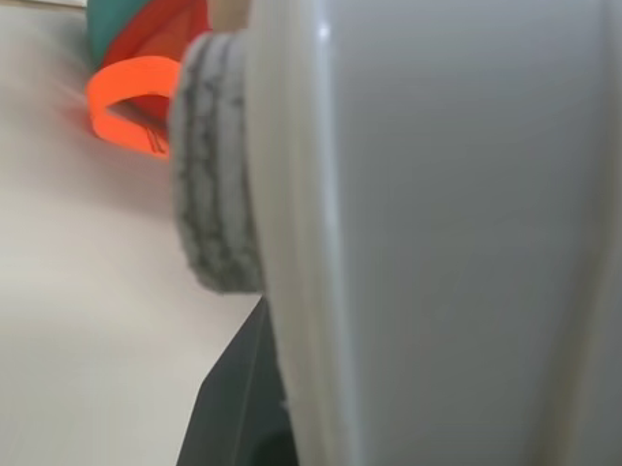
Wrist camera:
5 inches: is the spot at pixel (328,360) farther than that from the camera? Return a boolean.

false

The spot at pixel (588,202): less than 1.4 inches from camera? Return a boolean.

false

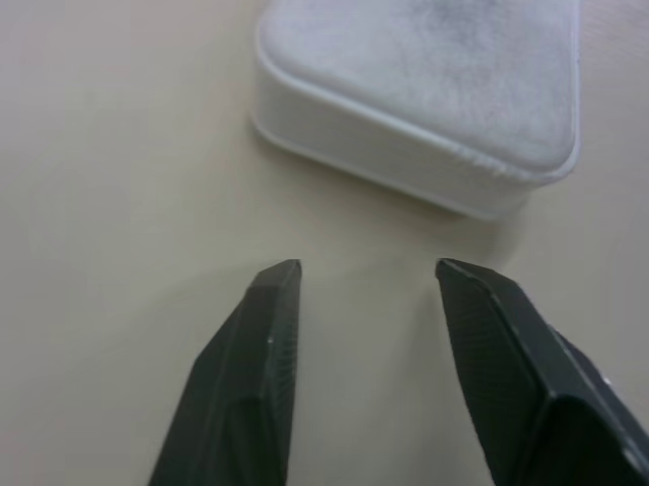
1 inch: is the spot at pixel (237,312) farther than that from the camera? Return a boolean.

true

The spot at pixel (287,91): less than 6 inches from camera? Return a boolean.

true

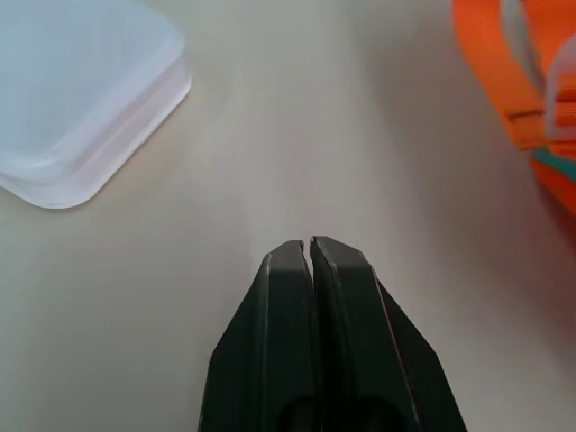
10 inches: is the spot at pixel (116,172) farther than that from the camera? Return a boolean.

false

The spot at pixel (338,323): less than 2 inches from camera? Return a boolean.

false

